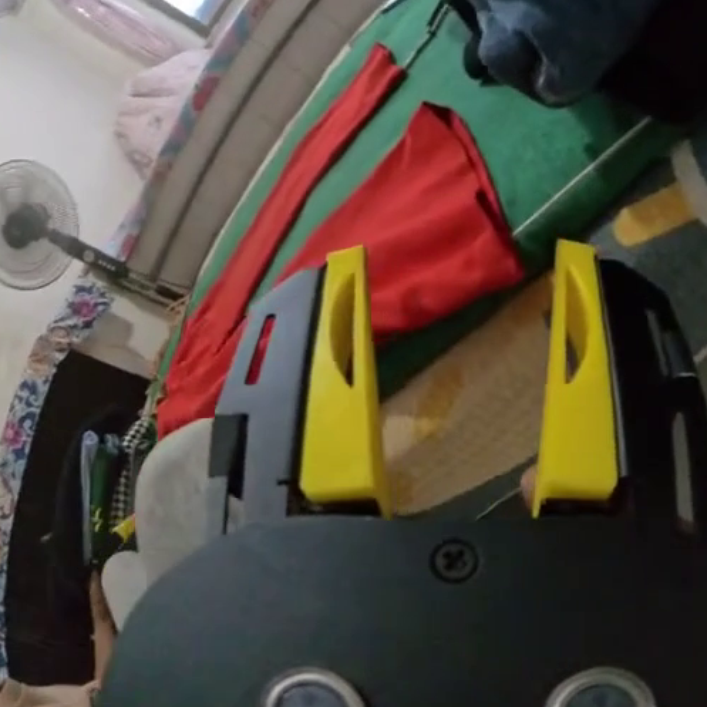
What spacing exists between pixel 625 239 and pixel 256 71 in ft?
5.50

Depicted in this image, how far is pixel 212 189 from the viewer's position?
5.759 feet

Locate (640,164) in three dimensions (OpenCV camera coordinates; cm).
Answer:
(13.5, -8.7, 14.1)

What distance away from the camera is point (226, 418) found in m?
0.09

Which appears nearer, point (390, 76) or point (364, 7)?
point (390, 76)

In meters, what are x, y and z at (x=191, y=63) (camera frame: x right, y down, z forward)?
(-1.431, -2.099, 2.532)

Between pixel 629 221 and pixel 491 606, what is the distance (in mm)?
179

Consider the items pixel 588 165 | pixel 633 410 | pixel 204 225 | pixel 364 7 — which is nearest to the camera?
pixel 633 410

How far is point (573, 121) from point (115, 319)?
2.34m

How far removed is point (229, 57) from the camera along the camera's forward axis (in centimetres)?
128.5

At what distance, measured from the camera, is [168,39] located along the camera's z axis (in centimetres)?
268.4

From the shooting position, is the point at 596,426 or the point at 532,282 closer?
the point at 596,426

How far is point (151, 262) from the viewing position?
2.04 metres

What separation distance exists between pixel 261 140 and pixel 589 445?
183.6cm

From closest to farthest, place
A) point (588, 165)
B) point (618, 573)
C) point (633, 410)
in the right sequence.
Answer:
point (618, 573) < point (633, 410) < point (588, 165)

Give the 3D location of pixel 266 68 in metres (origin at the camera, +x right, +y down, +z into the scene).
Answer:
(-0.416, -1.080, 1.338)

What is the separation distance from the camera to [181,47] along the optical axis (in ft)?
9.05

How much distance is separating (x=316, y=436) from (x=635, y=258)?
0.16 meters

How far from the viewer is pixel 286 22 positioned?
1188 millimetres

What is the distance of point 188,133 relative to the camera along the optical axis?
5.011 ft

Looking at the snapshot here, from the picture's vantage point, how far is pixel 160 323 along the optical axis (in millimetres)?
2212

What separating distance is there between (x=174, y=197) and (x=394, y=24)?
1.51 meters

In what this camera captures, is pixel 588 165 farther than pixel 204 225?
No
